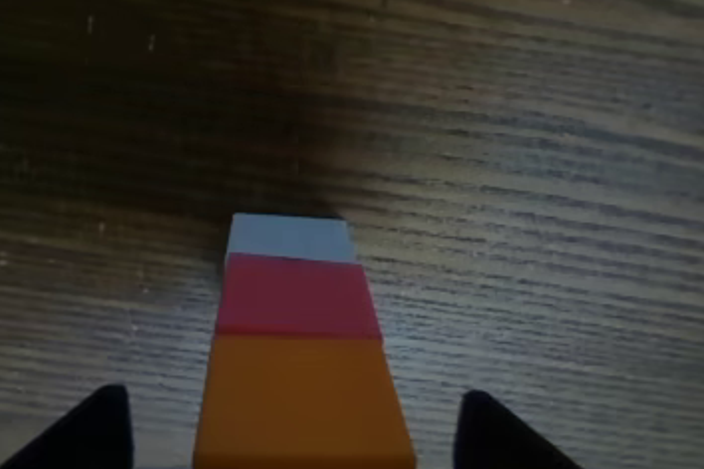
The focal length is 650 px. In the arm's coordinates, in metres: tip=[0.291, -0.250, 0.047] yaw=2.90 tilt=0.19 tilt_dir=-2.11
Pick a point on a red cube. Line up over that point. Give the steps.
Red cube: pixel (293, 295)
Spot straight below the gripper: (287, 427)
Offset right in the image ≈ 0.002 m
Offset up in the image ≈ 0.014 m
Image right, in the arm's axes = (cos(yaw), sin(yaw)) = (cos(2.90), sin(2.90)) = (-0.971, 0.239)
Image up, in the arm's axes = (-sin(yaw), cos(yaw)) = (-0.239, -0.971)
Move = offset right · image right + offset up · image up = 0.002 · (-0.971, 0.239) + 0.014 · (-0.239, -0.971) = (-0.005, -0.013) m
New position = tip + move = (0.291, -0.250) + (-0.005, -0.013) = (0.286, -0.263) m
Length of the move = √((-0.005)² + (-0.013)²) = 0.014 m
Lined up before moving (within 0.02 m)? 0.014 < 0.02, so yes
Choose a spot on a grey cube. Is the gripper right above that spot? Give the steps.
Grey cube: pixel (289, 237)
Spot straight below the gripper: (287, 427)
Offset right in the image ≈ 0.002 m
Offset up in the image ≈ 0.014 m
Image right, in the arm's axes = (cos(yaw), sin(yaw)) = (cos(2.90), sin(2.90)) = (-0.971, 0.239)
Image up, in the arm's axes = (-sin(yaw), cos(yaw)) = (-0.239, -0.971)
Move = offset right · image right + offset up · image up = 0.002 · (-0.971, 0.239) + 0.014 · (-0.239, -0.971) = (-0.005, -0.013) m
New position = tip + move = (0.291, -0.250) + (-0.005, -0.013) = (0.286, -0.263) m
Length of the move = √((-0.005)² + (-0.013)²) = 0.014 m
Lined up (within 0.02 m)? 0.014 < 0.02, so yes
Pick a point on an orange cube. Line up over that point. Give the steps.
Orange cube: pixel (299, 426)
Spot straight below the gripper: (287, 427)
Offset right in the image ≈ 0.001 m
Offset up in the image ≈ 0.012 m
Image right, in the arm's axes = (cos(yaw), sin(yaw)) = (cos(2.90), sin(2.90)) = (-0.971, 0.239)
Image up, in the arm's axes = (-sin(yaw), cos(yaw)) = (-0.239, -0.971)
Move = offset right · image right + offset up · image up = 0.001 · (-0.971, 0.239) + 0.012 · (-0.239, -0.971) = (-0.004, -0.011) m
New position = tip + move = (0.291, -0.250) + (-0.004, -0.011) = (0.287, -0.261) m
Length of the move = √((-0.004)² + (-0.011)²) = 0.012 m
Lined up before moving (within 0.02 m)? 0.012 < 0.02, so yes
